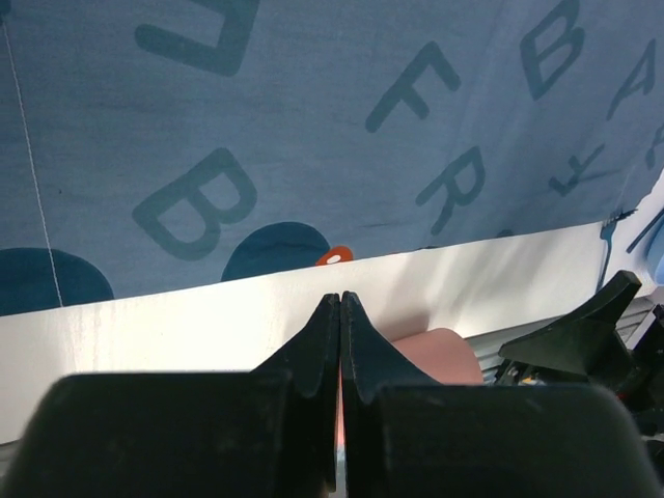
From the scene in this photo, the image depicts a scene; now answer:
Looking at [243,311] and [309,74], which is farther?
[243,311]

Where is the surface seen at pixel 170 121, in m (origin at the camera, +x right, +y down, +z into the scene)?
(-0.072, -0.055, 0.174)

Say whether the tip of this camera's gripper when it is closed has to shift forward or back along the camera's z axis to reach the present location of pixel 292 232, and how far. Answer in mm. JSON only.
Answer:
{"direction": "forward", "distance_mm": 91}

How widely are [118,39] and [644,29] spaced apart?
13.28 inches

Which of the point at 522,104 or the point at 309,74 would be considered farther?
the point at 522,104

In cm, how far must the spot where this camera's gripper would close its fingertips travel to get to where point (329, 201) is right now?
10.3

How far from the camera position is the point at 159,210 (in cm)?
19.5

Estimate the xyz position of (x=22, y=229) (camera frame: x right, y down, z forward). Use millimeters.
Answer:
(-134, -8, 171)

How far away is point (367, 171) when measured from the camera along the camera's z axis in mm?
242

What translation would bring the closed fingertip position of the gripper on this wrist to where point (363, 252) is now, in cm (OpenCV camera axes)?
(1.7, -1.7, 13.0)

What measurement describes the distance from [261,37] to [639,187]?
43.4cm

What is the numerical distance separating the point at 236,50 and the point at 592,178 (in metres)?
0.34

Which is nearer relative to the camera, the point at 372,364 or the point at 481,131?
the point at 372,364

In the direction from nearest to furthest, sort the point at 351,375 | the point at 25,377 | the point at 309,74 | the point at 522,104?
the point at 351,375 < the point at 309,74 < the point at 25,377 < the point at 522,104

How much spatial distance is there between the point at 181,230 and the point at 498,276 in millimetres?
303

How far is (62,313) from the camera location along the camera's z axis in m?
0.20

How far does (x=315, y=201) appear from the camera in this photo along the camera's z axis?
23.6 centimetres

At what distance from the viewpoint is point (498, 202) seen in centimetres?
32.1

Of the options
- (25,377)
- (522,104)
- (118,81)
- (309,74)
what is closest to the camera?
(118,81)

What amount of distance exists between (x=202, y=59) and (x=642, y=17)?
299 millimetres

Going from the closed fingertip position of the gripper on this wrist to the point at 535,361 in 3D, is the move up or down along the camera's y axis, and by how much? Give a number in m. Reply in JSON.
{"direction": "down", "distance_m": 0.078}

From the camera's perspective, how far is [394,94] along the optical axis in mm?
221

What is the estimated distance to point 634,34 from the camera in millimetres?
282

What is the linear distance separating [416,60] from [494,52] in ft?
0.18

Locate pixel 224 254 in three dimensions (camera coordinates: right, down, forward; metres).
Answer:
(-0.063, 0.003, 0.226)

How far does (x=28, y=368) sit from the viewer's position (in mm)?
211

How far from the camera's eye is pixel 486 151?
0.28 metres
